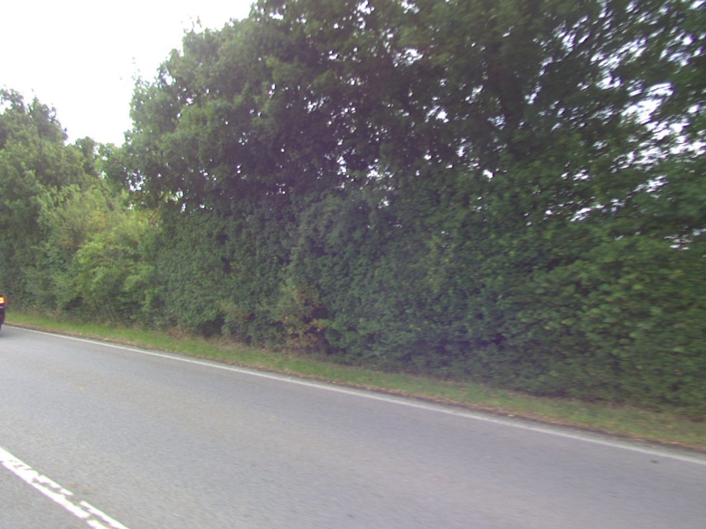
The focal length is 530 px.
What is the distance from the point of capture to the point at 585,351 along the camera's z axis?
7.12 metres

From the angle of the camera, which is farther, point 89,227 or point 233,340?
point 89,227

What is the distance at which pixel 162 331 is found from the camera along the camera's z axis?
1323cm

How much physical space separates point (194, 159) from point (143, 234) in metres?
4.10

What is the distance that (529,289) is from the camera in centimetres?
738

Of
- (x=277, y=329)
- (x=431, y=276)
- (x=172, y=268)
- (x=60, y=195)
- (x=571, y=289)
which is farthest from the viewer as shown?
(x=60, y=195)

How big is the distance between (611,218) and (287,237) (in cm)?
576

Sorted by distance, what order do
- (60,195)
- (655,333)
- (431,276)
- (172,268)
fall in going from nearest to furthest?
(655,333) < (431,276) < (172,268) < (60,195)

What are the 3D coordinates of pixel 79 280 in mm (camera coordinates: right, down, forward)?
(-8437, 501, 16015)

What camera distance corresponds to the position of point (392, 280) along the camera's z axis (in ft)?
28.9

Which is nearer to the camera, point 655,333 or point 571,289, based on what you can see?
point 655,333

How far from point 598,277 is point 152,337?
9.25 m

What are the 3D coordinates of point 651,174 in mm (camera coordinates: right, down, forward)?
(3624, -1060, 6602)

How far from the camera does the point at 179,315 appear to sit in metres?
13.0

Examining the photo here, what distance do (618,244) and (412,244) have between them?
3106 mm

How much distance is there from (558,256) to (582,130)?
1.63m

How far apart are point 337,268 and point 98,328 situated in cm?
736

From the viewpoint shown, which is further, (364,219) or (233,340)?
(233,340)

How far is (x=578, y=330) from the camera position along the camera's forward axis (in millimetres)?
7044

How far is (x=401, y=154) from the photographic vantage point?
8367 mm

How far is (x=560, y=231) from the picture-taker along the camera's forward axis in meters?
7.08

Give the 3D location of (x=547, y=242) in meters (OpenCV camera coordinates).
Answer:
(2.62, -0.30, 7.26)

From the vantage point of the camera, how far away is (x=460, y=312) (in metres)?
8.16
